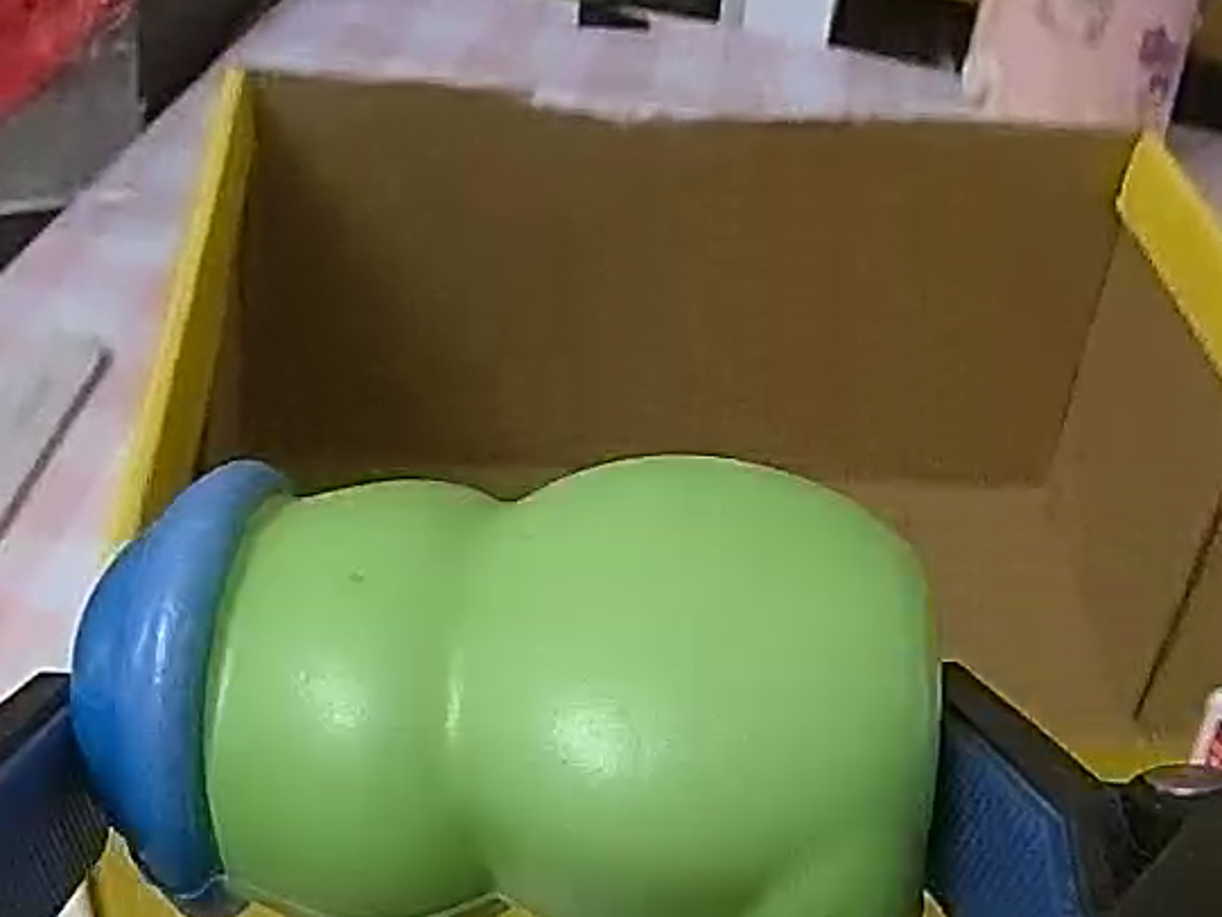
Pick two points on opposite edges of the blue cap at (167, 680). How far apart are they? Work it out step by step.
Actual size ~ 3.1 cm
Endpoints: (144, 874), (191, 484)
Size in the image = sqrt((191 - 144)**2 + (874 - 484)**2) = 393 px
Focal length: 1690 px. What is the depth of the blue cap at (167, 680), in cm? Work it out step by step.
Depth = focal length * actual size / size in the image = 1690 * 3.1 / 393 = 13.3 cm
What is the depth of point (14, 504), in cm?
43.2
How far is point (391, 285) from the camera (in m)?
0.441
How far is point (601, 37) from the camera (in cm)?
72.2
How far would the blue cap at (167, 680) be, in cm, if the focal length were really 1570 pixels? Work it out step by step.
Depth = focal length * actual size / size in the image = 1570 * 3.1 / 393 = 12.4 cm
